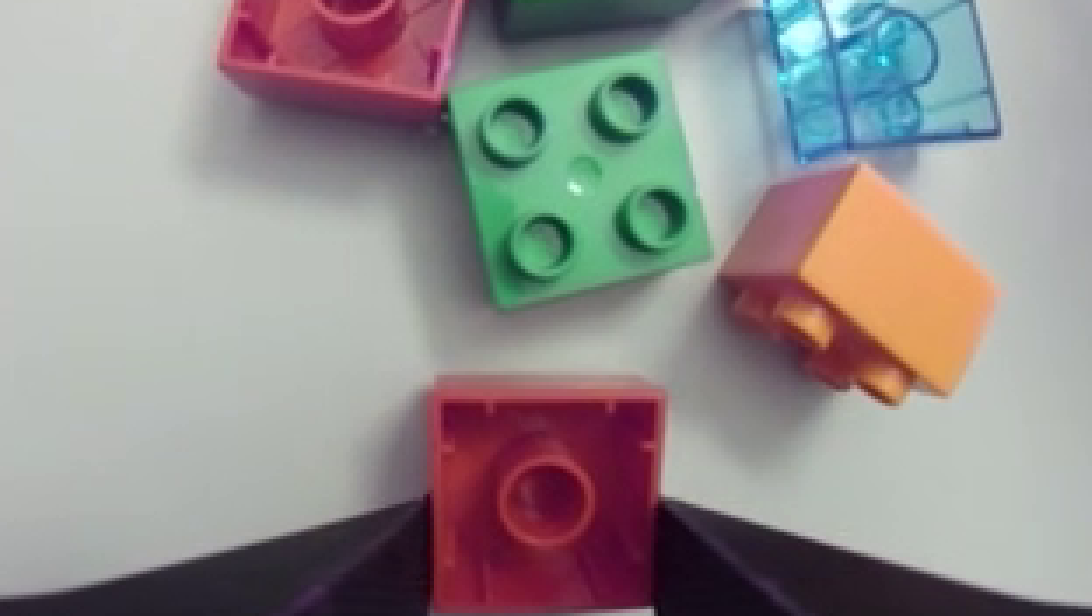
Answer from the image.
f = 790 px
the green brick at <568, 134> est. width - 31 mm
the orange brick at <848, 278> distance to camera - 102 mm
